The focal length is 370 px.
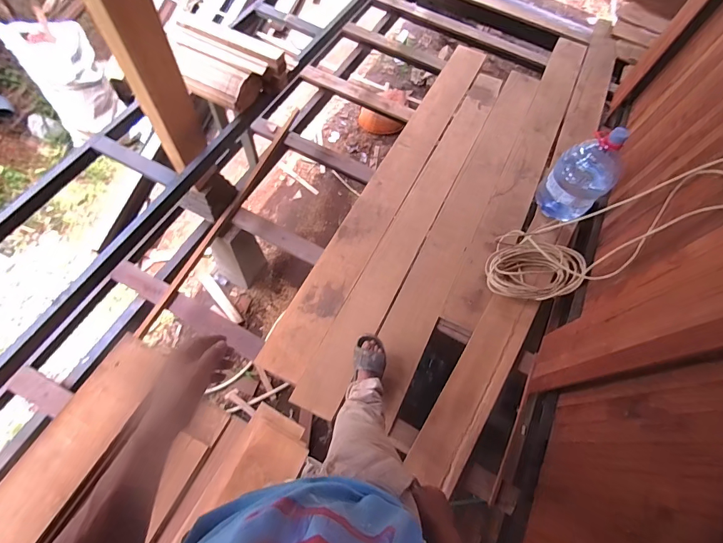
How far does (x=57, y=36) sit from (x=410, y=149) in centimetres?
209.8

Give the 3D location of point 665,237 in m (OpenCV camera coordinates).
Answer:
(0.936, -0.106, 1.120)

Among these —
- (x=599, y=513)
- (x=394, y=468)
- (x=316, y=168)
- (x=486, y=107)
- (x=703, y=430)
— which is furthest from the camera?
(x=316, y=168)

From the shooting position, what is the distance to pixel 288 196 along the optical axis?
105.09 inches

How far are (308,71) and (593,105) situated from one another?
1.642m

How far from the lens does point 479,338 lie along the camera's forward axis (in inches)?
58.35

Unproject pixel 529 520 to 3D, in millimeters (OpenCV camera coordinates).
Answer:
(504, 744, 1097)

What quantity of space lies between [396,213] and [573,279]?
805 mm

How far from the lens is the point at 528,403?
1.402m

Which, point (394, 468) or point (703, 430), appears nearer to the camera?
point (394, 468)

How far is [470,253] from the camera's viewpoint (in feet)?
5.409

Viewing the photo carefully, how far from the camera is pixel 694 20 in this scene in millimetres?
1512

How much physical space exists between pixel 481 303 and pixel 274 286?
133.4cm

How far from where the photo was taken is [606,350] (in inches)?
41.93

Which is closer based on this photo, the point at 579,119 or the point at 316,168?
the point at 579,119

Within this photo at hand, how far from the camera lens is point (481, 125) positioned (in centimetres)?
197.3

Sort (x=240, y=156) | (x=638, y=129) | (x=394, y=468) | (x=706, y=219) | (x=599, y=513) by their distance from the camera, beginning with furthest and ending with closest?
1. (x=240, y=156)
2. (x=638, y=129)
3. (x=706, y=219)
4. (x=599, y=513)
5. (x=394, y=468)

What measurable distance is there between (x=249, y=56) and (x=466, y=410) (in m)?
1.537

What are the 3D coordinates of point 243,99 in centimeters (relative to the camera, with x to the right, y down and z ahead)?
(-44.3, -65.0, 137.2)

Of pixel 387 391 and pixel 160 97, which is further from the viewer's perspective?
pixel 387 391

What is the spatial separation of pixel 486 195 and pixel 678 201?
0.781 meters

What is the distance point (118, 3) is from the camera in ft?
3.005

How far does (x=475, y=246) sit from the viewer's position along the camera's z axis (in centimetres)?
166.5
